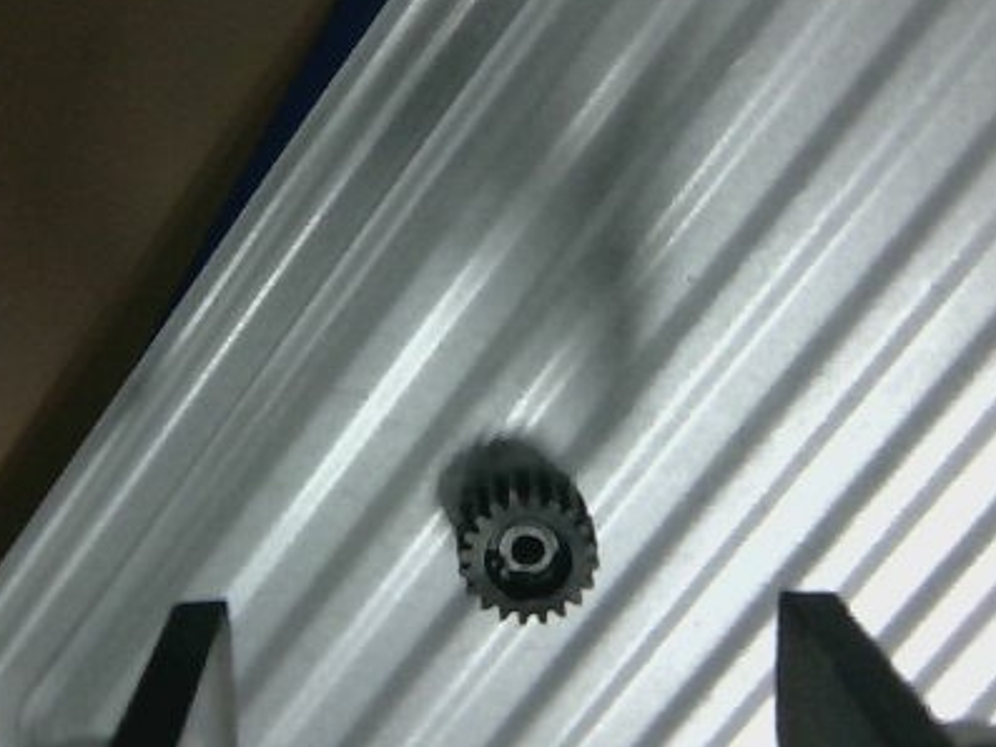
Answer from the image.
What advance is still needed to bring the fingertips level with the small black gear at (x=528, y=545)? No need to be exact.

0.02 m

